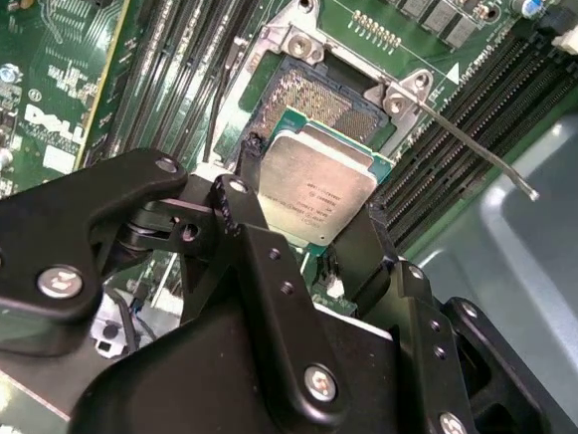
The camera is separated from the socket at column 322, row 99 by 0.162 m.
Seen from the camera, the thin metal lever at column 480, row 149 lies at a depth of 0.124 m.
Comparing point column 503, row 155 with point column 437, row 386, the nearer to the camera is point column 437, row 386.
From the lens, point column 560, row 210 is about 0.161 m away.
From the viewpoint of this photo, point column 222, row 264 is 0.095 m away.
